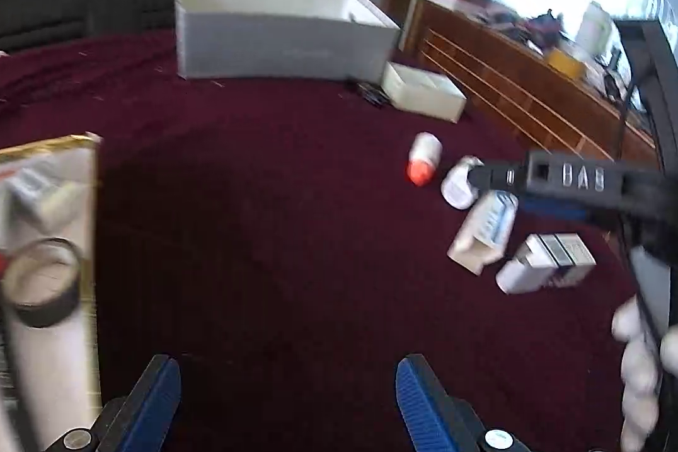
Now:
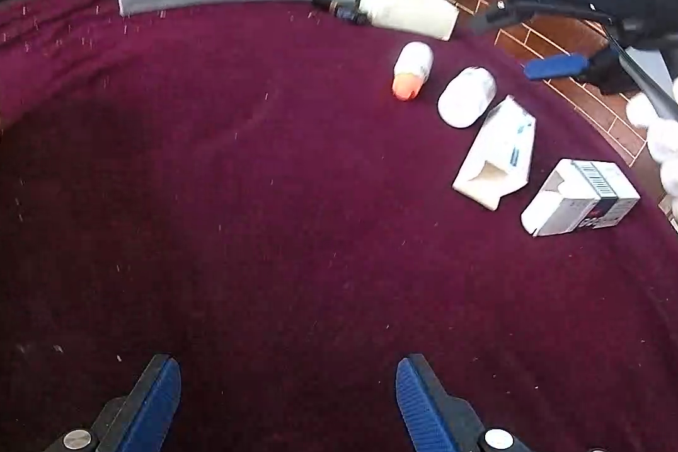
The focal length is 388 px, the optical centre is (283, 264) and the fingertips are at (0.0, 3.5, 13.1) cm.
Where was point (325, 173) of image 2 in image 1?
[357, 241]
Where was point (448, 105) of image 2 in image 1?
[450, 189]
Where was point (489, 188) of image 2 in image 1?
[475, 258]
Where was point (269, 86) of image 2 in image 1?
[315, 167]
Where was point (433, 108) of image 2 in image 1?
[438, 190]
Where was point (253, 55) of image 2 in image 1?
[300, 137]
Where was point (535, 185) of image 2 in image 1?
[510, 256]
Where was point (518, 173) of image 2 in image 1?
[498, 247]
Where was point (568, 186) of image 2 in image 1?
[535, 257]
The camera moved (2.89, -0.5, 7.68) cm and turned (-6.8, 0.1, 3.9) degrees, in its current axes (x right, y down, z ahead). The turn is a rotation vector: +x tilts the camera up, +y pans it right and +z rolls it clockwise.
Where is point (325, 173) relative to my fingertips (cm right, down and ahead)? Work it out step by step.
Same point in image 1: (357, 241)
Lens distortion: small
Corrected for the turn = (357, 241) rotated by (6.8, -0.1, -3.9) degrees = (354, 189)
Disparity in x = 354 - 325 = 29 px
Pixels from centre = 354 - 283 = 71 px
Depth = (focal length * move right - pixels from centre * move ahead) / disparity = (388 * 2.89 - 71 * 7.68) / 29 = (1121.32 - 545.28) / 29 = 576.04 / 29 = 19.9 cm
Right of the camera ~ 2.2 cm
Down from the camera ~ -4.8 cm
From the fingertips = (right, down, depth) - fingertips = (2.2, -4.8, 19.9) - (0.0, 3.5, 13.1) = (2.2, -8.3, 6.8) cm
Between the fingers? no
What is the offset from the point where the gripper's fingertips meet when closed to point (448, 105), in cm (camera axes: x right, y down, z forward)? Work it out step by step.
Same point in image 1: (450, 189)
Lens distortion: too large to triangulate
Depth ~ 24.2 cm
Right of the camera ~ 11.7 cm
Down from the camera ~ -11.3 cm
From the fingertips = (right, down, depth) - fingertips = (11.7, -11.3, 24.2) - (0.0, 3.5, 13.1) = (11.7, -14.8, 11.1) cm
Between the fingers? no
